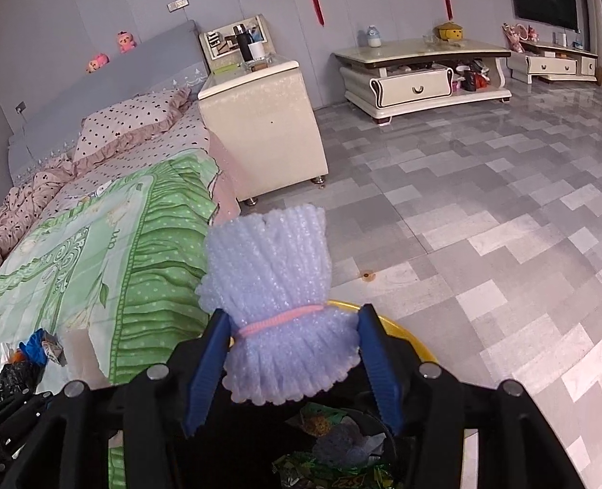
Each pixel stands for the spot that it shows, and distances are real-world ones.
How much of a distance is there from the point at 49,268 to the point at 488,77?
284.5cm

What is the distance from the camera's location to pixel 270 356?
0.309 feet

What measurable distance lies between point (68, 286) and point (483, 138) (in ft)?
6.433

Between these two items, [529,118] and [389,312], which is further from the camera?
[529,118]

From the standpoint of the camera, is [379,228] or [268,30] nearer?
[379,228]

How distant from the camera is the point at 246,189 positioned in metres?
1.347

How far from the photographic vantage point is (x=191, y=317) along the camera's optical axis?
0.396m

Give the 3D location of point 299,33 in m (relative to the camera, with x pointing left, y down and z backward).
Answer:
(0.003, -1.612, -1.849)

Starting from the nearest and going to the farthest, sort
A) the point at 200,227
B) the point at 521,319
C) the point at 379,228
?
1. the point at 200,227
2. the point at 521,319
3. the point at 379,228

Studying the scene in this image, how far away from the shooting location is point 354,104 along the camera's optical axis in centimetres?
216.7

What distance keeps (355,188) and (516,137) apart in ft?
3.713

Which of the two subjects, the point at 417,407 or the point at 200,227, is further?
the point at 200,227

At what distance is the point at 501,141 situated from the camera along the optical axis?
4.444ft

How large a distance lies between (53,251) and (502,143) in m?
2.091

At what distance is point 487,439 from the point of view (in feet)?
0.172

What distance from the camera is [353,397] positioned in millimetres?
385

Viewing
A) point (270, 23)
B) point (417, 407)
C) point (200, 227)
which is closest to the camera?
point (417, 407)

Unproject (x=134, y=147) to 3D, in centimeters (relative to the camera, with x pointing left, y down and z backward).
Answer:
(92.7, -54.0, -140.1)

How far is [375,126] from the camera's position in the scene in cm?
178.7

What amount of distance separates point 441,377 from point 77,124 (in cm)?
241.1

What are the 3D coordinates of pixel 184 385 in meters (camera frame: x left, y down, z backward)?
(0.031, 0.038, -0.069)

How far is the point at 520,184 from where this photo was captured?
107.0 cm

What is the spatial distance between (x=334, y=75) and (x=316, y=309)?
246.6 centimetres
